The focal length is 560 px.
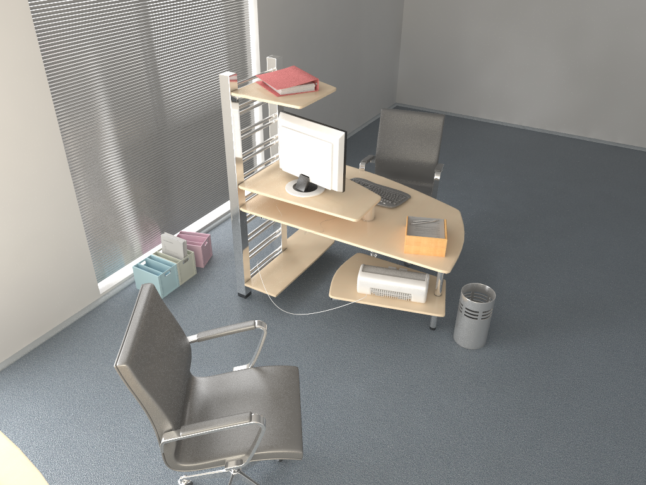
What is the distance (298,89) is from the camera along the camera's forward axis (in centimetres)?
317

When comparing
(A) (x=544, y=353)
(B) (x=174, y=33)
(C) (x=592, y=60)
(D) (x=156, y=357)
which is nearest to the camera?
(D) (x=156, y=357)

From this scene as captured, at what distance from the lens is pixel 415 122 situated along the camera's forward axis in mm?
4235

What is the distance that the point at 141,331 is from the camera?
6.90 ft

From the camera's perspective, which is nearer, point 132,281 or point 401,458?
point 401,458

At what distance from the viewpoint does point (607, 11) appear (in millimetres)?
5968

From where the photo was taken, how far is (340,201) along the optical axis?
10.9 feet

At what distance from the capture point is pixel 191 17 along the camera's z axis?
4.02 metres

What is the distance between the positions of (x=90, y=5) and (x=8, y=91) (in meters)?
0.76

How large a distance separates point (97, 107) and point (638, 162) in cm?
549

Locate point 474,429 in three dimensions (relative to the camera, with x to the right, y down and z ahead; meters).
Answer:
(0.81, 1.00, 3.01)

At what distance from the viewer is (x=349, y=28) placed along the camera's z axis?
19.6 feet

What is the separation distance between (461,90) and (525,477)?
5424 millimetres

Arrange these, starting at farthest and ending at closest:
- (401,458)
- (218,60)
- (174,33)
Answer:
1. (218,60)
2. (174,33)
3. (401,458)

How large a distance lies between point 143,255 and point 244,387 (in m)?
2.14

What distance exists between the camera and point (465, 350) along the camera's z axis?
3.53 meters

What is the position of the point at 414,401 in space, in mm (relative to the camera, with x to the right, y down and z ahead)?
(517, 899, 3171)

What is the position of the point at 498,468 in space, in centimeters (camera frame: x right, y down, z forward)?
(88, 113, 280)

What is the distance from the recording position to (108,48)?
349cm

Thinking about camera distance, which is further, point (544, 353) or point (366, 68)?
point (366, 68)

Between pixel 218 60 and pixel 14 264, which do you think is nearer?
pixel 14 264

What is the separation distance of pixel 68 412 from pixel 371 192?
213 cm

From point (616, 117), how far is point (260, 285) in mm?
4862
